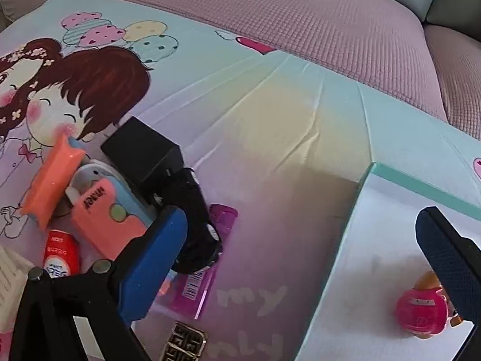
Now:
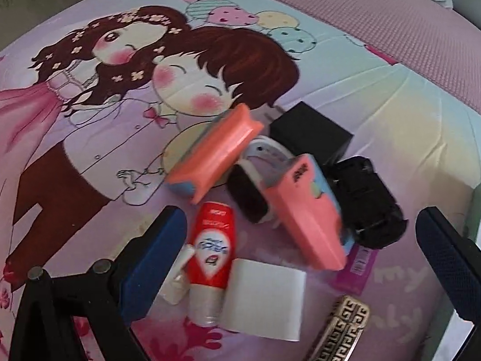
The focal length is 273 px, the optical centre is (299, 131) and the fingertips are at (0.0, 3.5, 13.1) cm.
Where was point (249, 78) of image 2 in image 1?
[101, 99]
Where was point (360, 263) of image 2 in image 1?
[192, 286]
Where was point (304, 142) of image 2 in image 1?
[126, 161]
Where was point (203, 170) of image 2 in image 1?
[37, 202]
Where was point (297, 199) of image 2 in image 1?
[93, 226]
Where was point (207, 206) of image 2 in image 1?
[51, 234]
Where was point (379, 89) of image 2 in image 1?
[239, 83]
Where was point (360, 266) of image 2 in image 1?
[192, 290]
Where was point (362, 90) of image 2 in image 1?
[218, 88]
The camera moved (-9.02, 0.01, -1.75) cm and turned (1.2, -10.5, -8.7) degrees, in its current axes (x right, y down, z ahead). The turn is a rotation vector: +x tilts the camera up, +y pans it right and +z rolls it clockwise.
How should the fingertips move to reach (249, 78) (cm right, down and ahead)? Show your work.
Match in image 1: (101, 99)
Lens distortion: too large to triangulate
Depth ≈ 25.1 cm
Right of the camera ≈ -4.7 cm
Down from the camera ≈ -5.0 cm
From the fingertips = (right, down, depth) - fingertips = (-4.7, -5.0, 25.1) - (0.0, 3.5, 13.1) = (-4.7, -8.5, 12.0) cm
Between the fingers? no
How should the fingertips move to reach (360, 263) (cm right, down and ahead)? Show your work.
Match in image 1: (192, 286)
Lens distortion: too large to triangulate
Depth ≈ 15.8 cm
Right of the camera ≈ 3.9 cm
Down from the camera ≈ 8.5 cm
From the fingertips = (right, down, depth) - fingertips = (3.9, 8.5, 15.8) - (0.0, 3.5, 13.1) = (3.9, 5.0, 2.7) cm
Between the fingers? no
